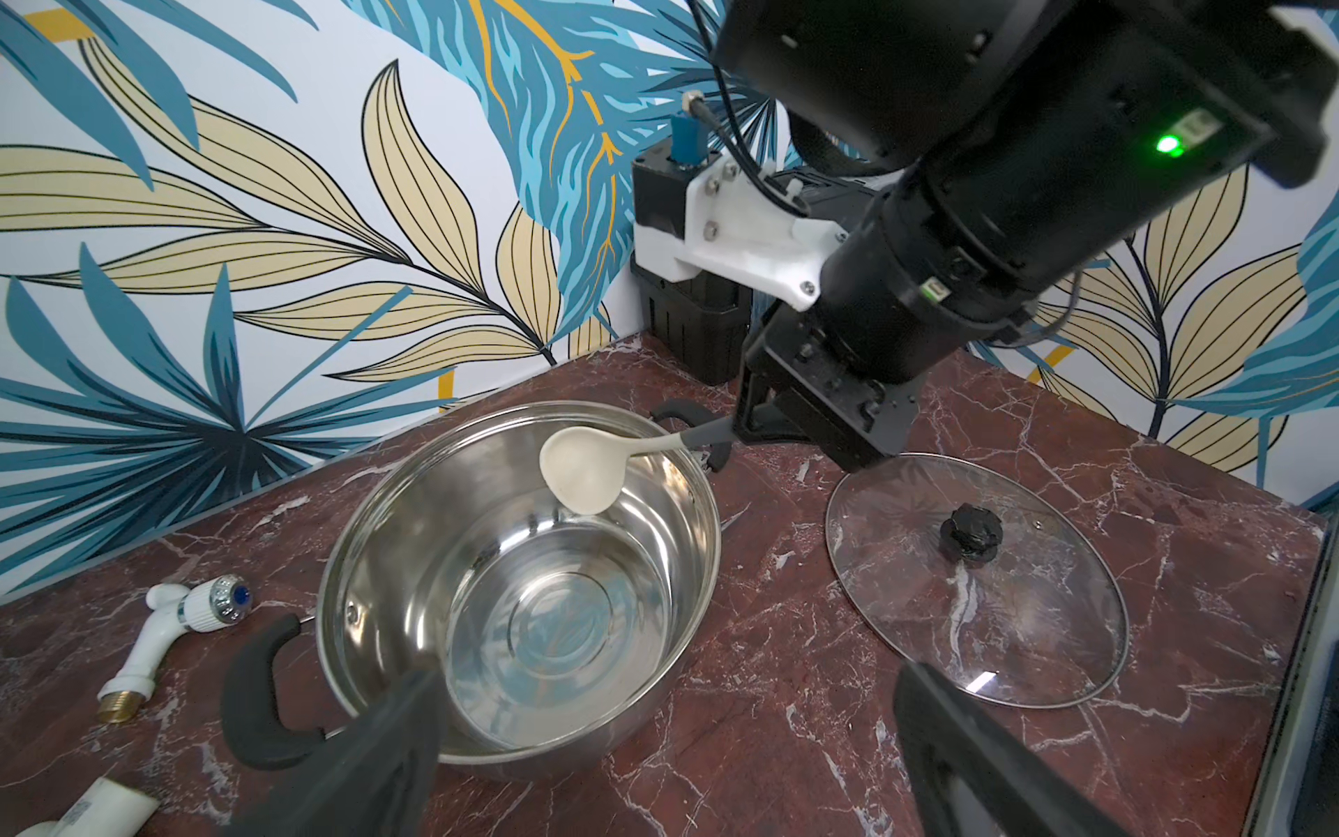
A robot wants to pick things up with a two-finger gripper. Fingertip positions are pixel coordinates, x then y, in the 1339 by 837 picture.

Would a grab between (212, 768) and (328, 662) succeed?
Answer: Yes

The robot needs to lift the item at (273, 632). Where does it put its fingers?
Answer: [[219, 775], [335, 701]]

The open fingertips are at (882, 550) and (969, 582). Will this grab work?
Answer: No

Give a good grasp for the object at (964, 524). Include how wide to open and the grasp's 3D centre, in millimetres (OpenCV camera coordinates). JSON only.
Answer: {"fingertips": [[944, 504], [990, 589]], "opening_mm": 85, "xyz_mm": [269, 107, 425]}

